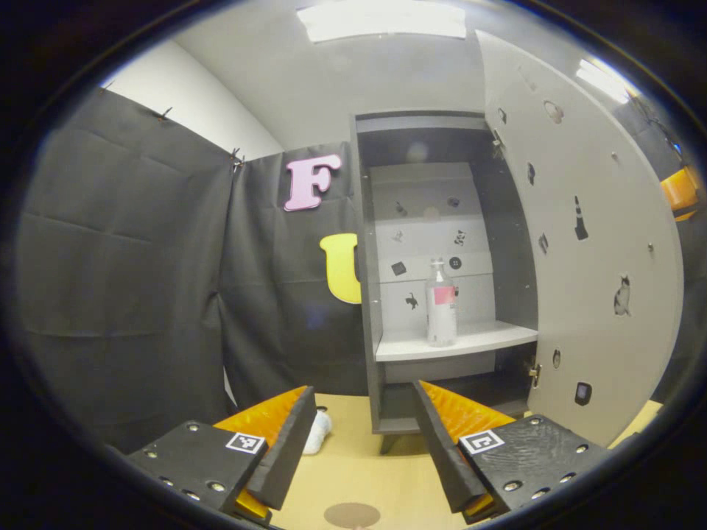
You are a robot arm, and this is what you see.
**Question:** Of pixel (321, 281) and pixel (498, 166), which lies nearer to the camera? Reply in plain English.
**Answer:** Pixel (498, 166) is closest.

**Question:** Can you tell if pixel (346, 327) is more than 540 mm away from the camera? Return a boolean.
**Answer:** True

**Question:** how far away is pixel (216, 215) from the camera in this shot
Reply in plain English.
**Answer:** 1084 mm from the camera.

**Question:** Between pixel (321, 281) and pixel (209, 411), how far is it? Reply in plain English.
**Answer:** I'd say 888 mm.

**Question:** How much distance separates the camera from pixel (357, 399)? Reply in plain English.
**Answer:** It's 827 mm away.

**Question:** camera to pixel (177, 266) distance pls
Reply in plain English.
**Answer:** The depth is 815 mm.

